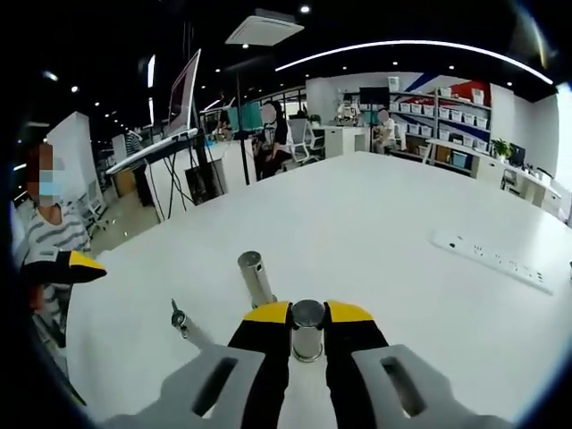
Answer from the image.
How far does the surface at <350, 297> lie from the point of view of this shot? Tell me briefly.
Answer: From the lens, the surface at <350, 297> is about 18 centimetres away.
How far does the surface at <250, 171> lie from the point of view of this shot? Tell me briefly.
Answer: From the lens, the surface at <250, 171> is about 193 centimetres away.
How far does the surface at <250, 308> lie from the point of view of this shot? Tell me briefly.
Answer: From the lens, the surface at <250, 308> is about 18 centimetres away.
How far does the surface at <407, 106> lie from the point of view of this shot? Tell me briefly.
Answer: From the lens, the surface at <407, 106> is about 367 centimetres away.
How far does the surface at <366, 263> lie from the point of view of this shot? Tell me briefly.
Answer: From the lens, the surface at <366, 263> is about 22 centimetres away.
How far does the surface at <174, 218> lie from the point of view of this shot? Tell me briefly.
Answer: From the lens, the surface at <174, 218> is about 37 centimetres away.
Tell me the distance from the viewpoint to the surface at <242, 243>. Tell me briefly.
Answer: From where the picture was taken, the surface at <242, 243> is about 28 centimetres away.
